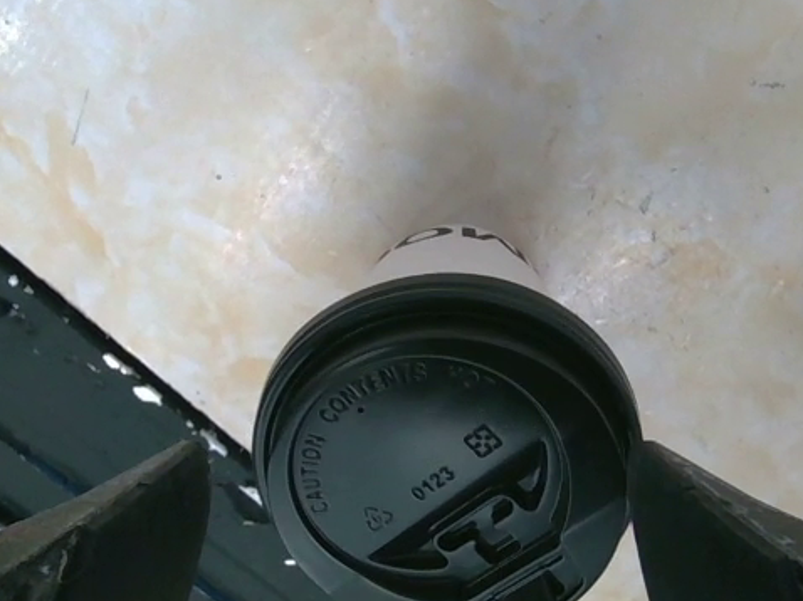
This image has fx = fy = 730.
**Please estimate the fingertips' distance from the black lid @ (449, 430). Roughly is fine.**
roughly 1 cm

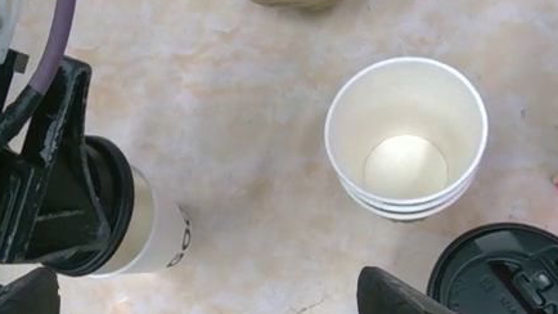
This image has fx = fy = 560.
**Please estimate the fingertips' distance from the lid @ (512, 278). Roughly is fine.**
roughly 23 cm

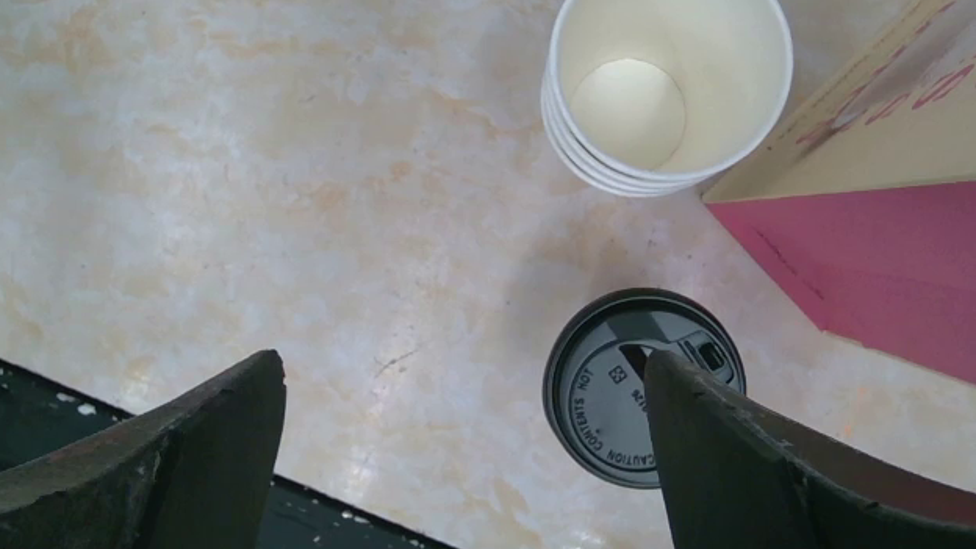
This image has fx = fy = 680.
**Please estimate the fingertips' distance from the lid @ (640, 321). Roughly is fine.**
roughly 16 cm

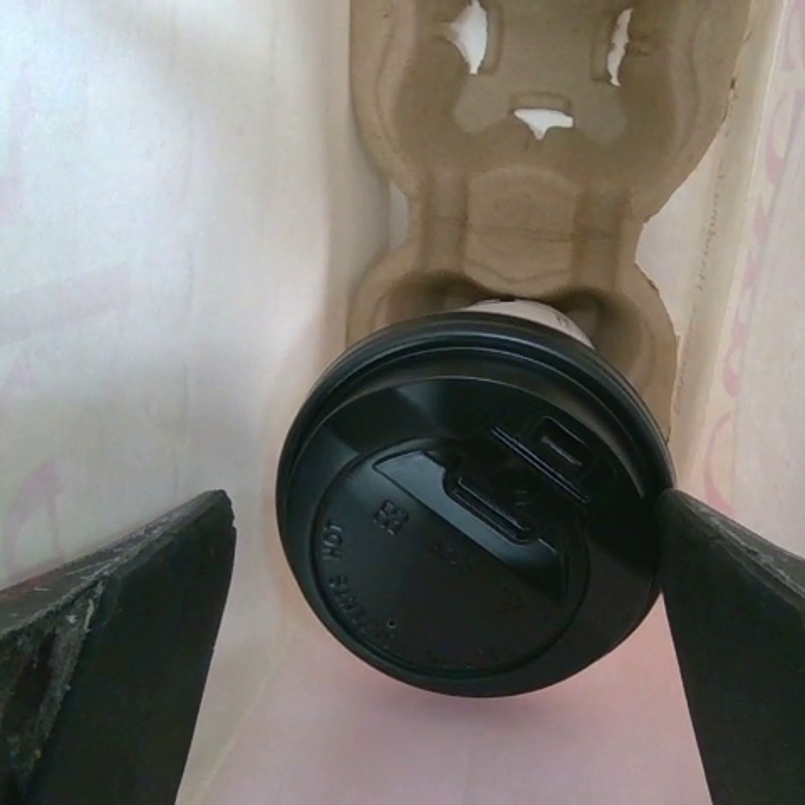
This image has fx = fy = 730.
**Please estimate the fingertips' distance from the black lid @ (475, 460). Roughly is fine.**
roughly 2 cm

